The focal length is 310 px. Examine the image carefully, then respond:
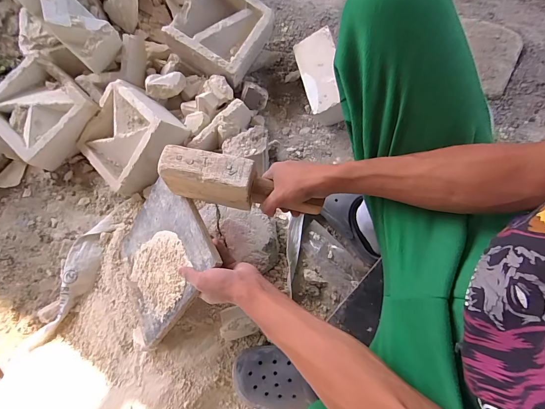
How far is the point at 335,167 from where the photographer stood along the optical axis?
0.42m

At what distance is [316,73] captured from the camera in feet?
2.46

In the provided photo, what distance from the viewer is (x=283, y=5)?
0.91 metres

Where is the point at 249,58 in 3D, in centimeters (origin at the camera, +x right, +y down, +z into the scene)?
(-5.5, -35.5, 75.3)

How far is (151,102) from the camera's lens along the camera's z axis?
729 mm

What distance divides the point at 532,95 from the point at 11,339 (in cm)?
133.4

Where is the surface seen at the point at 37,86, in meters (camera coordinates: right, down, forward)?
(-0.574, -0.288, 0.766)

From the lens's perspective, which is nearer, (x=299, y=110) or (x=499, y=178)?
(x=499, y=178)

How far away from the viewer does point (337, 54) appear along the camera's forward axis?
0.40m

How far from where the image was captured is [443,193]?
1.204 ft

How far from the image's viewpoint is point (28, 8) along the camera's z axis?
70.4 cm

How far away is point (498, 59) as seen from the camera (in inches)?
29.65

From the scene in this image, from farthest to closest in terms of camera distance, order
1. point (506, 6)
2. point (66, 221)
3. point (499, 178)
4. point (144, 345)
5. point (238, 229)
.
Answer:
point (506, 6) → point (66, 221) → point (238, 229) → point (144, 345) → point (499, 178)

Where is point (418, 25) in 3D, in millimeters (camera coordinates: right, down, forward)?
(167, -205, 350)

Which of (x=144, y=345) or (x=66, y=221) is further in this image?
(x=66, y=221)

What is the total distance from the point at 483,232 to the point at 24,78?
3.181ft

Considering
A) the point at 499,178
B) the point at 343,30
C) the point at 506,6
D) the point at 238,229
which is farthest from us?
the point at 506,6

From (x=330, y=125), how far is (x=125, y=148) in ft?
1.66

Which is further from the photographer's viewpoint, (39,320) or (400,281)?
(39,320)

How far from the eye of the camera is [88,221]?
74.3cm

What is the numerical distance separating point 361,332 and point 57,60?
0.93 metres

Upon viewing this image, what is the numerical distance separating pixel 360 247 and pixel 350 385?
1.146 ft

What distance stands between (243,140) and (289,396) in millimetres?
524
